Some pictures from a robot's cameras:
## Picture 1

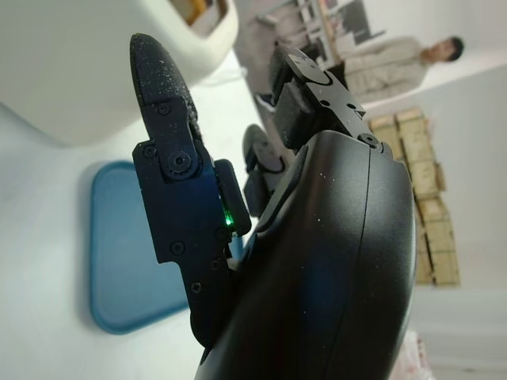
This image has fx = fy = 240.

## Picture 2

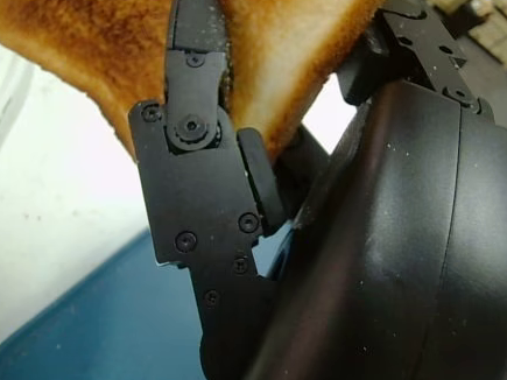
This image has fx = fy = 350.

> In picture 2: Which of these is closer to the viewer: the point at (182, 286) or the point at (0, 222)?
the point at (0, 222)
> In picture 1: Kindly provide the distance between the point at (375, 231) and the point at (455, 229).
4.35m
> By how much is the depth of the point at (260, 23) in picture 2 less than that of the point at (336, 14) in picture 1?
2.80m
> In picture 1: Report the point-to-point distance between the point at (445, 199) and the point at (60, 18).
4.27m
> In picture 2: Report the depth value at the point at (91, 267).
0.23m
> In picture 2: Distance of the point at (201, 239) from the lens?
0.07m
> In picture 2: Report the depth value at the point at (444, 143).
0.07m
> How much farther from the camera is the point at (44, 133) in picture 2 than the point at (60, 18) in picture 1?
0.13m
